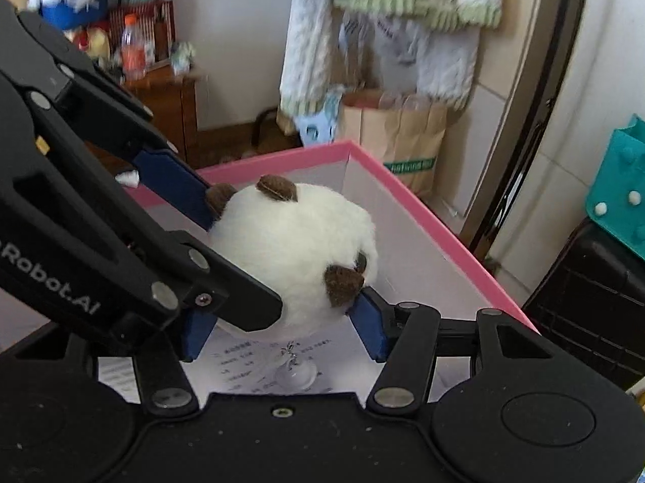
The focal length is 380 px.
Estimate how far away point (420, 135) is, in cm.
100.5
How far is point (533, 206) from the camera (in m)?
0.834
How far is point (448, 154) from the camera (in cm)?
118.6
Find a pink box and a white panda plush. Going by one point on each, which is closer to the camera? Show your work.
Pink box: at (426, 265), depth ≈ 20.4 cm
White panda plush: at (300, 238), depth ≈ 12.9 cm
Compare the depths: 12.9 < 20.4
Closer to the camera: white panda plush
